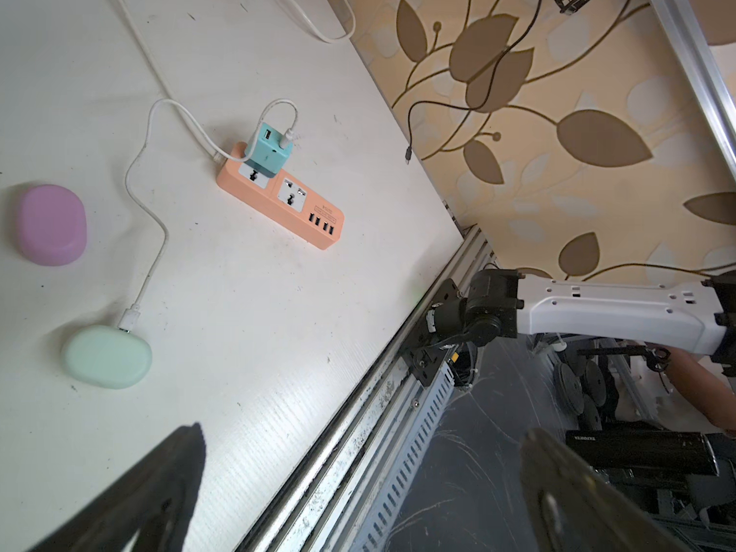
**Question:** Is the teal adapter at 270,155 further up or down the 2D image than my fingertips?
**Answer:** Up.

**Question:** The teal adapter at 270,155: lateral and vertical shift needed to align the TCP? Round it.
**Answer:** Left by 10 cm, up by 2 cm.

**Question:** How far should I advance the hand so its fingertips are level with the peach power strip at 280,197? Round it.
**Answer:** Around 32 cm.

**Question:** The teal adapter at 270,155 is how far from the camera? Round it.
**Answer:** Around 36 cm.

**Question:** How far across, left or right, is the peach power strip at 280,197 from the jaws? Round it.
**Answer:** Left by 10 cm.

